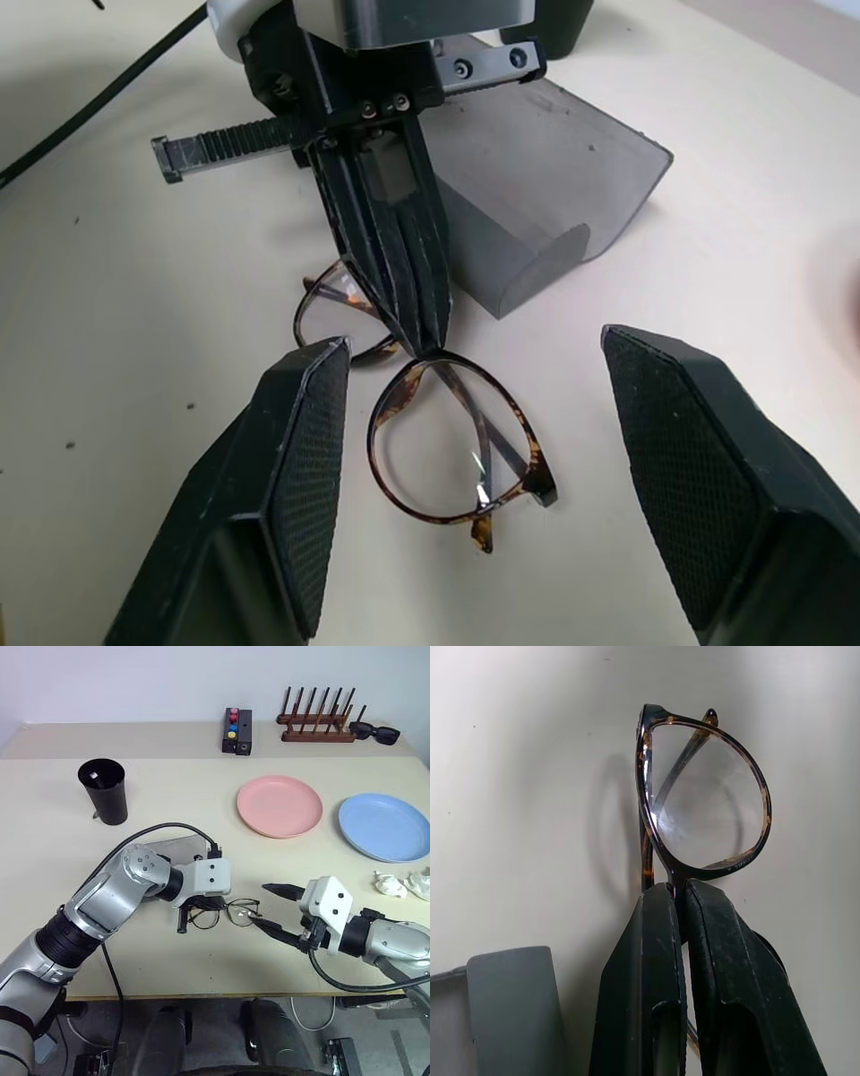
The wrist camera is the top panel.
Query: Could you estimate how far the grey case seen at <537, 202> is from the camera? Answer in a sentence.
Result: From where the picture was taken, the grey case seen at <537, 202> is about 24.4 centimeters away.
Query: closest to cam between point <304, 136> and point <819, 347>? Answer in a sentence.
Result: In the comparison between point <304, 136> and point <819, 347>, the closer to the camera is point <304, 136>.
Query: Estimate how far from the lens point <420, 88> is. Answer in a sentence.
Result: Point <420, 88> sits 15.1 centimeters from the camera.
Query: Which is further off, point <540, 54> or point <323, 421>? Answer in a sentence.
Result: Depth comparison of point <540, 54> and point <323, 421>: the farther is point <540, 54>.
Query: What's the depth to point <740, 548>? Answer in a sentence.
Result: Point <740, 548> has a depth from the camera of 6.1 centimeters.
